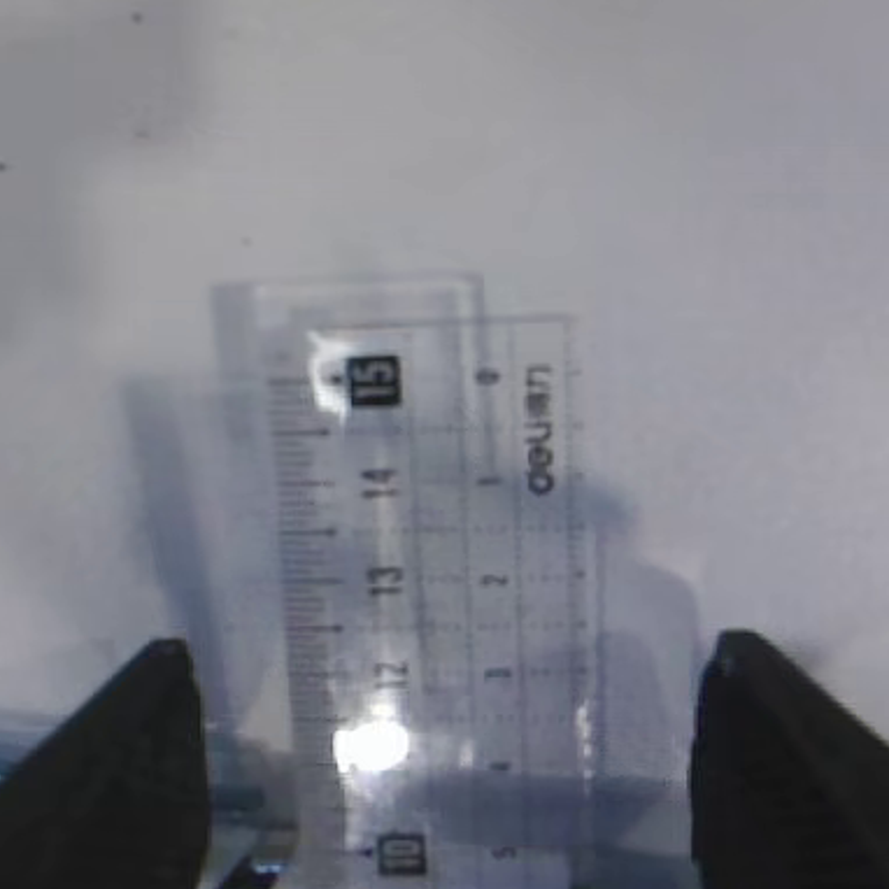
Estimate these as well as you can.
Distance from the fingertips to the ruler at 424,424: 28mm.
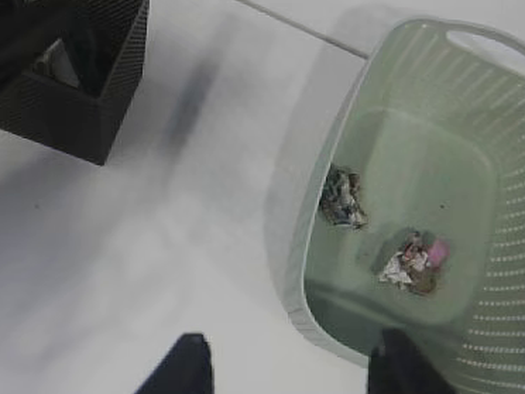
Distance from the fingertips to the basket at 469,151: 403mm.
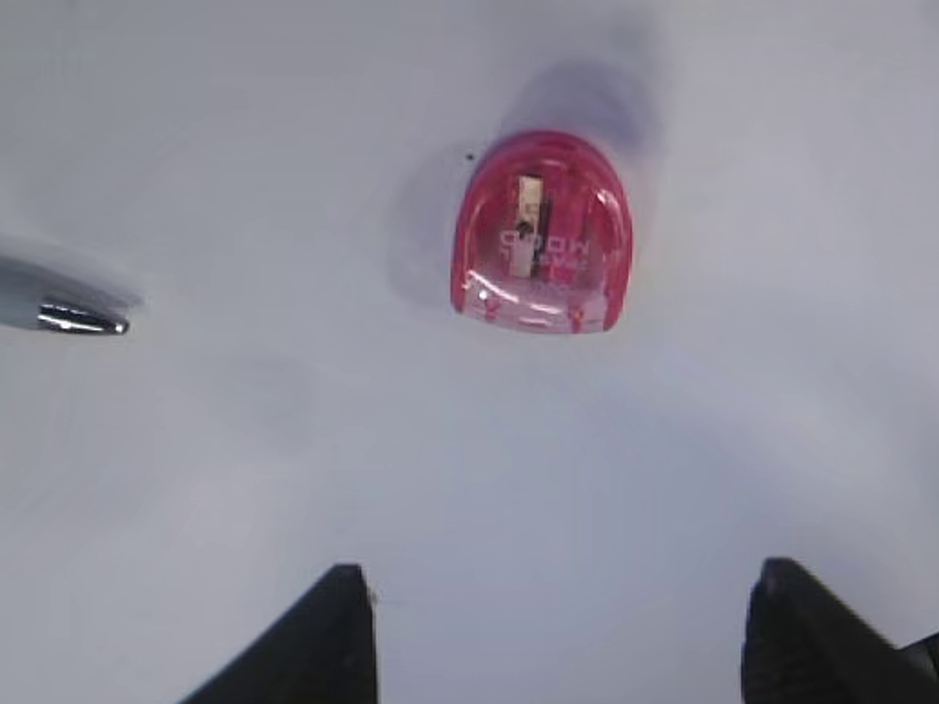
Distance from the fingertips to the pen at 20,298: 142mm.
